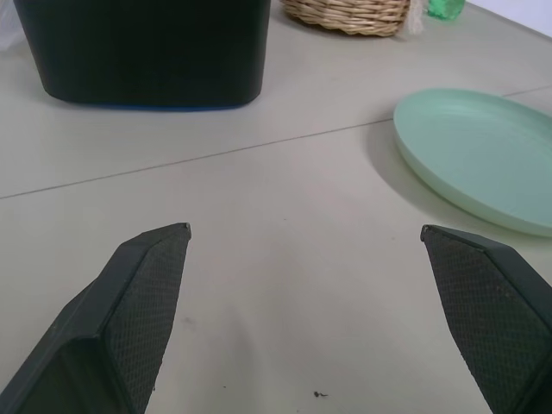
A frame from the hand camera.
<question>Could you estimate how far point (191, 114) is from the camera?</question>
<answer>roughly 29.7 centimetres</answer>
<question>nearer the camera? point (163, 320) or point (454, 24)</question>
<answer>point (163, 320)</answer>
<question>Point (218, 94) is how far from the camera?</question>
<answer>roughly 29.5 centimetres</answer>
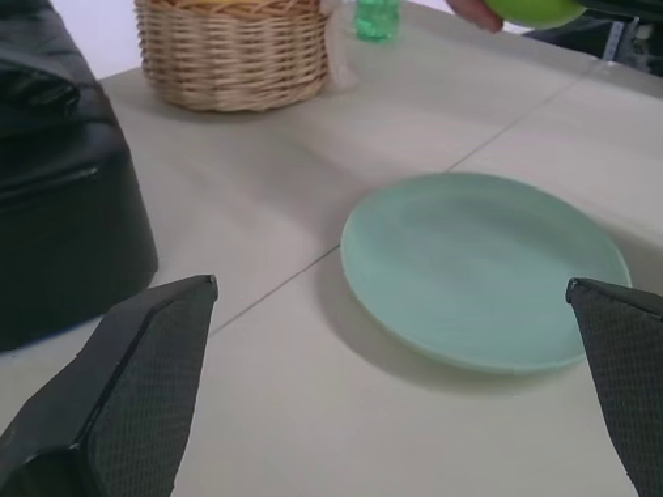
<question>Could you estimate how far point (306, 326) is from the camera?</question>
<answer>roughly 31.9 centimetres</answer>
<question>nearer the camera? point (659, 309) or point (284, 71)</question>
<answer>point (659, 309)</answer>
<question>Point (76, 56) is how far from the camera?</question>
<answer>roughly 37.2 centimetres</answer>
